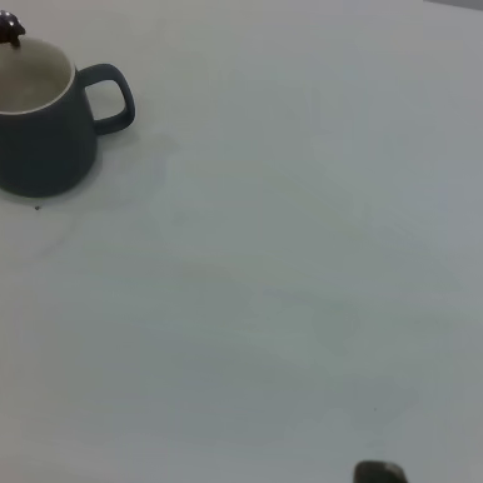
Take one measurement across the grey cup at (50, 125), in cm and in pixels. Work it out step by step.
Physical size ≈ 11.1 cm
Opposite edges: (32, 39), (65, 190)
Size in pixels = √((65 − 32)² + (190 − 39)²) = 155 px
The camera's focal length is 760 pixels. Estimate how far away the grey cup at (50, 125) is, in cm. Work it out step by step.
Distance = focal length × physical size / size in pixels = 760 × 11.1 / 155 = 54.4 cm
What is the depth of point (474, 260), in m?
0.576
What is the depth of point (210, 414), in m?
0.503
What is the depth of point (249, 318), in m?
0.543
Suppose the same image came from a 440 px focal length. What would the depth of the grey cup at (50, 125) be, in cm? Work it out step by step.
Distance = focal length × physical size / size in pixels = 440 × 11.1 / 155 = 31.5 cm
